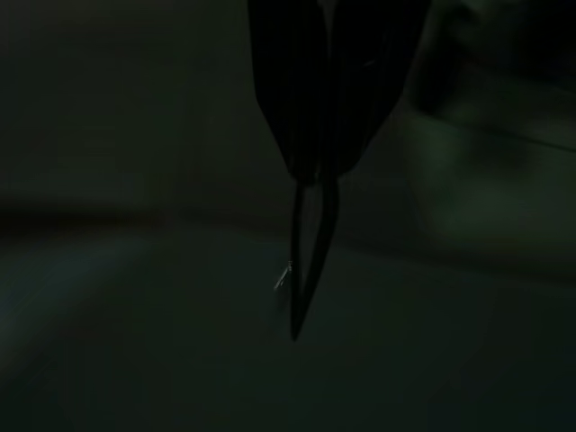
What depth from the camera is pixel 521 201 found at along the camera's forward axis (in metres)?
0.836

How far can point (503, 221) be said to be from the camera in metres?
0.840

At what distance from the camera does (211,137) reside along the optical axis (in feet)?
2.695

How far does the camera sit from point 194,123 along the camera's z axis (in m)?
0.820

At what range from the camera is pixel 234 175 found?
829mm

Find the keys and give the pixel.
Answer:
(283, 277)
